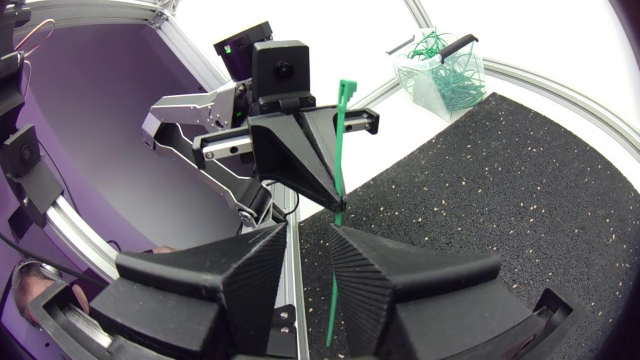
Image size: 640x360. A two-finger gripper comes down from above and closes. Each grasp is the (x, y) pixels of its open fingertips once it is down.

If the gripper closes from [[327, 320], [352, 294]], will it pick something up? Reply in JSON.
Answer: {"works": true}

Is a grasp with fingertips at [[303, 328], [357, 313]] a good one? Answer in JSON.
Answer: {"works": false, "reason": "slips"}

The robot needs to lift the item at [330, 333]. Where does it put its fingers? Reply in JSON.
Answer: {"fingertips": [[310, 344], [346, 297]]}

